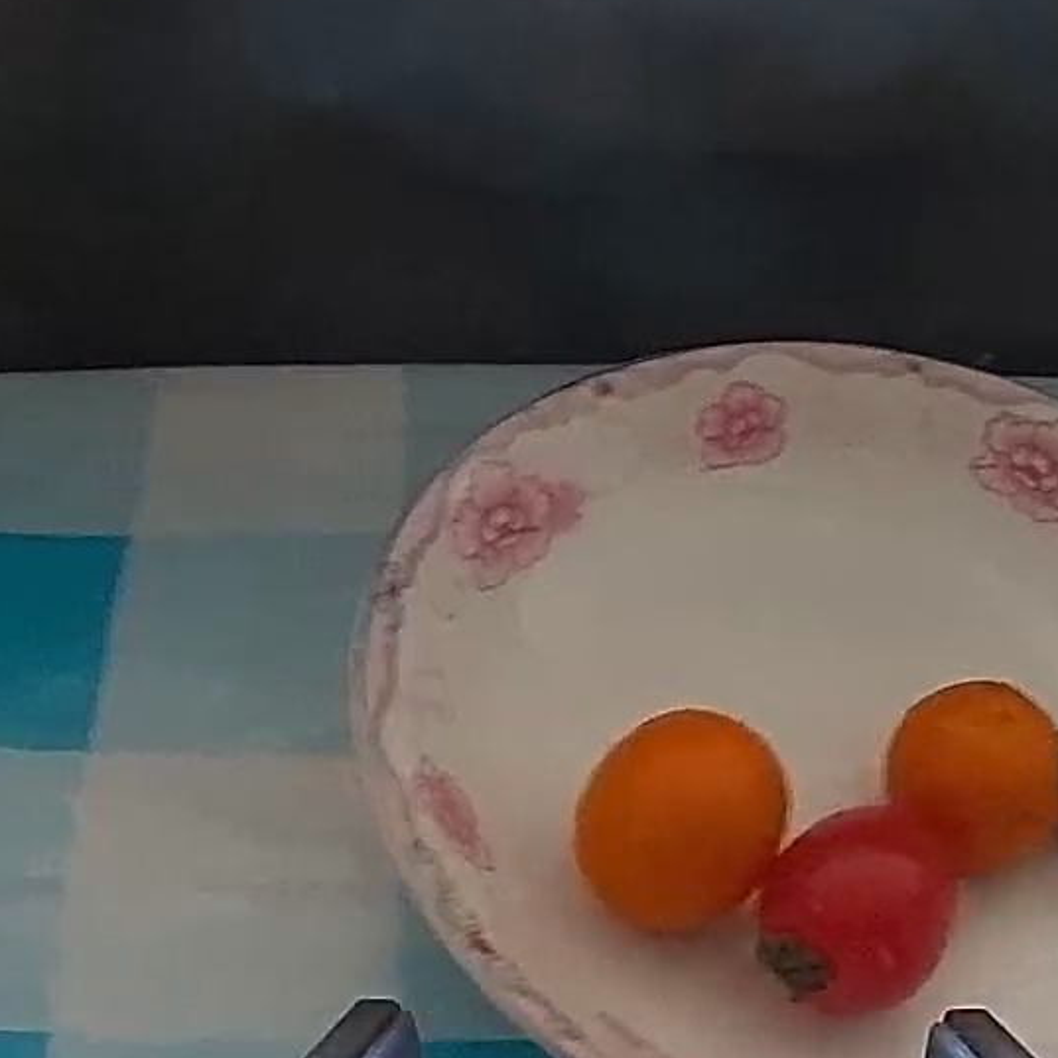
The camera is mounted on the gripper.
Operator: the orange fruit seen at (680, 816), width
A. 3.6 centimeters
B. 1.8 centimeters
C. 0.9 centimeters
D. 0.4 centimeters
Robot: A
Operator: The flowered plate or the orange fruit seen at (680, 816): which one is nearer the camera?
A. the flowered plate
B. the orange fruit
Robot: B
